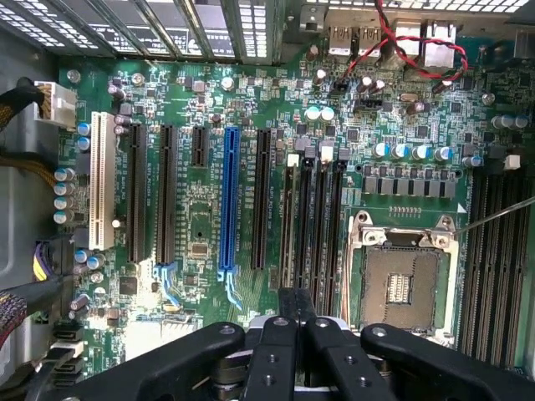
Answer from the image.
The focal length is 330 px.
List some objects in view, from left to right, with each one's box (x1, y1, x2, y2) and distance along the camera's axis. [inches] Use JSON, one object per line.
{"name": "cylindrical capacitor", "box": [54, 167, 75, 182], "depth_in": 8.2}
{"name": "cylindrical capacitor", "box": [54, 196, 74, 211], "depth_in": 8.2}
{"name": "cylindrical capacitor", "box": [54, 182, 75, 196], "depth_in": 8.2}
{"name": "cylindrical capacitor", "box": [70, 294, 90, 311], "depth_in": 8.4}
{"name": "cylindrical capacitor", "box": [77, 136, 90, 151], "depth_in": 8.1}
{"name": "cylindrical capacitor", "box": [86, 254, 105, 270], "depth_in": 8.3}
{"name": "white PCI slot", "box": [89, 112, 116, 250], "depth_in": 7.9}
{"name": "cylindrical capacitor", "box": [108, 84, 125, 100], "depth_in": 8.0}
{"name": "black PCIe slot", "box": [126, 124, 147, 262], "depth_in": 8.0}
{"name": "black PCIe slot", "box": [155, 124, 178, 265], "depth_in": 8.3}
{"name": "black PCIe slot", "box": [251, 129, 272, 269], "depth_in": 8.4}
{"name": "cylindrical capacitor", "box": [320, 107, 335, 123], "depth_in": 8.1}
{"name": "cylindrical capacitor", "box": [356, 76, 373, 94], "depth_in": 8.0}
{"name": "cylindrical capacitor", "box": [372, 143, 390, 158], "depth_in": 8.2}
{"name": "cylindrical capacitor", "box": [406, 102, 425, 115], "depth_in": 8.1}
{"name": "cylindrical capacitor", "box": [411, 145, 430, 160], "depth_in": 8.2}
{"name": "cylindrical capacitor", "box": [431, 80, 452, 94], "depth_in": 8.0}
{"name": "cylindrical capacitor", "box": [434, 147, 452, 161], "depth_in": 8.2}
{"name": "cylindrical capacitor", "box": [461, 155, 482, 168], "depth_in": 8.2}
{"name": "cylindrical capacitor", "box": [492, 114, 514, 129], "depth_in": 8.2}

